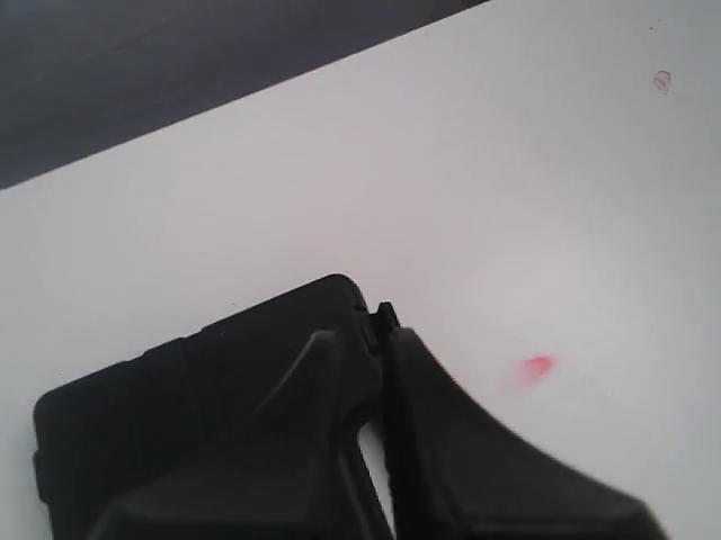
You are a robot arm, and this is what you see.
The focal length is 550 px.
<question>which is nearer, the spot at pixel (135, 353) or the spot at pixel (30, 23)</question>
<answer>spot at pixel (135, 353)</answer>
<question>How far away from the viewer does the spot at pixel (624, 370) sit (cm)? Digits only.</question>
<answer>35.0</answer>
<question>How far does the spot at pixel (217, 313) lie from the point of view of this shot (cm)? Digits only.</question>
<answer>39.8</answer>
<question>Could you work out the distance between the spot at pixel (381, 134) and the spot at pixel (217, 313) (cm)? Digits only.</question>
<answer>18.3</answer>
